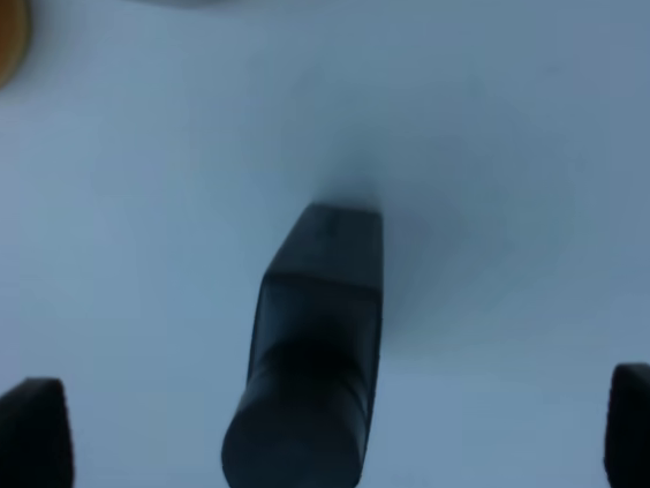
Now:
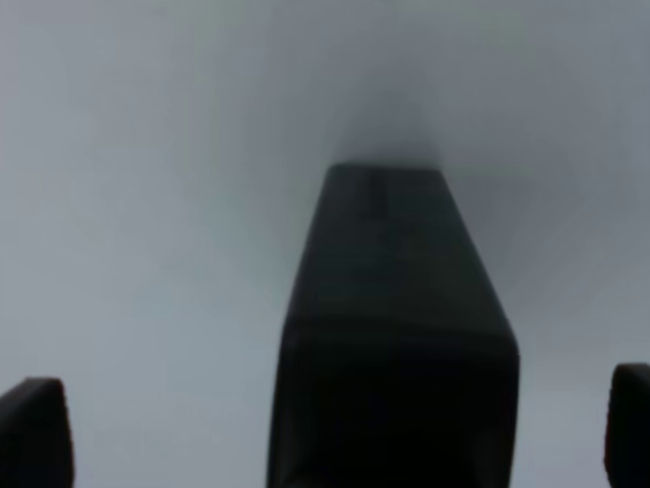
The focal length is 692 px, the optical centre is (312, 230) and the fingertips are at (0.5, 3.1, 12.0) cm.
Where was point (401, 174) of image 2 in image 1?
[352, 213]
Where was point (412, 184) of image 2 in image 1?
[356, 219]
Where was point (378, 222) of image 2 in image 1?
[323, 236]
